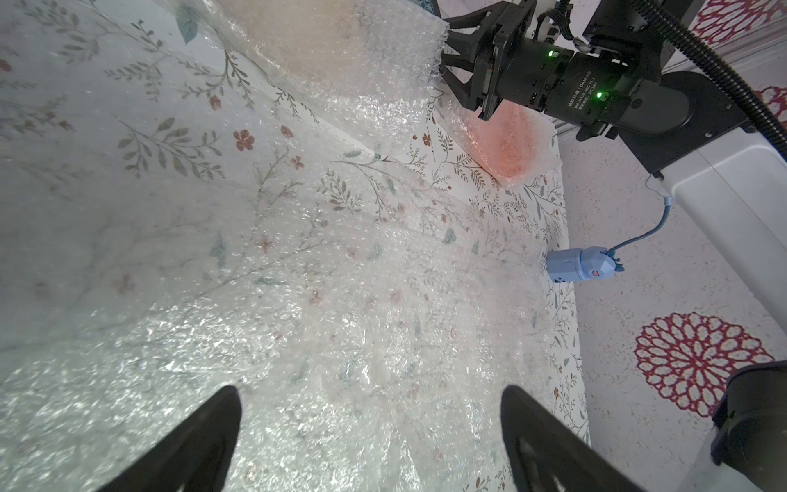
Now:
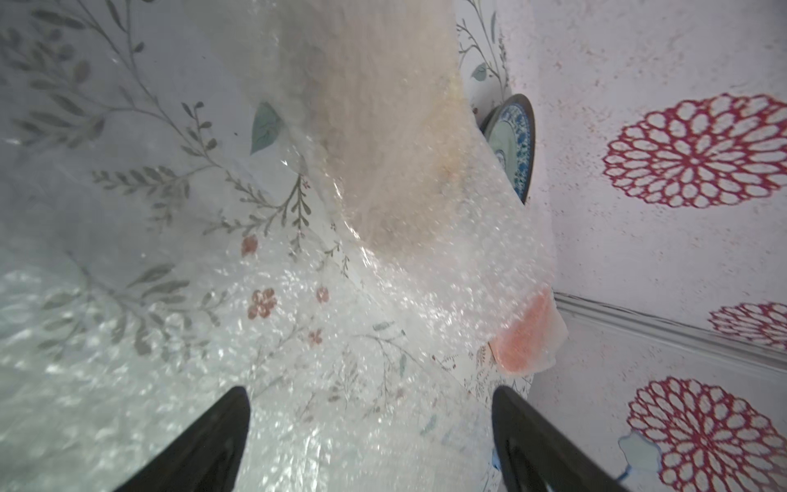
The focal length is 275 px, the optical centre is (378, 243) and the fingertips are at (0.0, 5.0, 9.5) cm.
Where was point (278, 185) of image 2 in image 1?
[214, 61]
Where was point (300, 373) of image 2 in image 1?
[299, 188]
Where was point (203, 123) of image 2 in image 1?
[148, 32]
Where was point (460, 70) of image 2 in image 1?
out of view
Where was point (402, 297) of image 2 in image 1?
[344, 108]
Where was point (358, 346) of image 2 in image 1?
[338, 169]
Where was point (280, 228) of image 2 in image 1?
[230, 89]
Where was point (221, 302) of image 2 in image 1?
[215, 140]
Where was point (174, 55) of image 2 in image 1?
out of view
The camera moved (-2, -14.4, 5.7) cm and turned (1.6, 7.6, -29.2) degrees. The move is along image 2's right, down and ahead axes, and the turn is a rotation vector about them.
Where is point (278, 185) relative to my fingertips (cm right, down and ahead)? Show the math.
Match in image 1: (214, 61)
Lens distortion: small
Without the rotation = (214, 61) rotated by (-1.6, -7.6, 29.2) degrees = (284, -8)
Disparity in y = -8 - 185 = -193 px
Pixels from centre = -8 - 243 = -251 px
Depth = (focal length · move down - pixels from centre · move ahead) / disparity = (275 · (-14.4) - (-251) · 5.7) / (-193) = (-3960 - (-1430.7)) / (-193) = -2529.3 / (-193) = 13.1 cm
Right of the camera ≈ -4.8 cm
Down from the camera ≈ -2.6 cm
Offset = (right, down, depth) - fingertips = (-4.8, -2.6, 13.1) - (0.0, 5.0, 9.5) = (-4.8, -7.6, 3.6) cm
Between the fingers? no
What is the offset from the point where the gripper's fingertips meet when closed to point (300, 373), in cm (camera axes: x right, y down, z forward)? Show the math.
Match in image 1: (299, 188)
Lens distortion: small
Without the rotation = (299, 188) rotated by (-1.6, -7.6, 29.2) degrees = (297, 152)
Disparity in y = 152 - 373 = -221 px
Pixels from centre = 152 - 243 = -91 px
Depth = (focal length · move down - pixels from centre · move ahead) / disparity = (275 · (-14.4) - (-91) · 5.7) / (-221) = (-3960 - (-518.7)) / (-221) = -3441.3 / (-221) = 15.6 cm
Right of the camera ≈ -4.4 cm
Down from the camera ≈ 6.9 cm
Offset = (right, down, depth) - fingertips = (-4.4, 6.9, 15.6) - (0.0, 5.0, 9.5) = (-4.4, 1.9, 6.1) cm
Between the fingers? no
